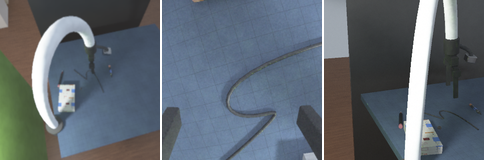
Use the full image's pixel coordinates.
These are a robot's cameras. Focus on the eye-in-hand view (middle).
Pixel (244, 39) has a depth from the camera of 0.203 metres.
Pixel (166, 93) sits 0.220 metres from the camera.
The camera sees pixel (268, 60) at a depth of 0.207 metres.
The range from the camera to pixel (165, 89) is 0.219 metres.
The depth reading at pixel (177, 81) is 0.216 metres.
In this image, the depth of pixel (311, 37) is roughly 0.200 metres.
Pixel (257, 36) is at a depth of 0.201 metres.
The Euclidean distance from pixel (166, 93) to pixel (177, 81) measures 0.024 metres.
